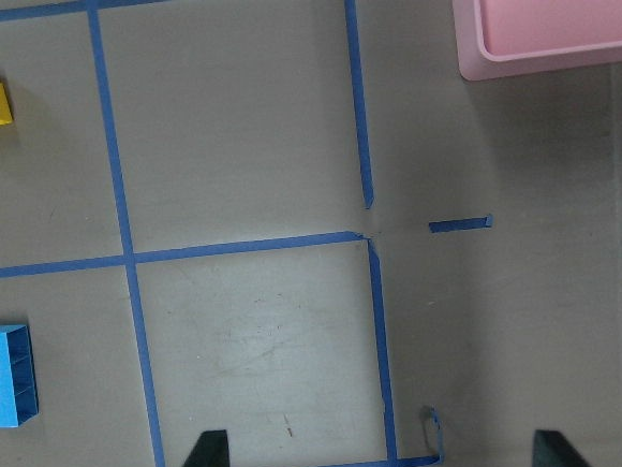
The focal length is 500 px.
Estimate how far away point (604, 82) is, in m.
0.467
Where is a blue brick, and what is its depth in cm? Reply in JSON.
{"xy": [17, 376], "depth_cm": 48.4}
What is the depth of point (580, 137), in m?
0.474
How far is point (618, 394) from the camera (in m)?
0.503
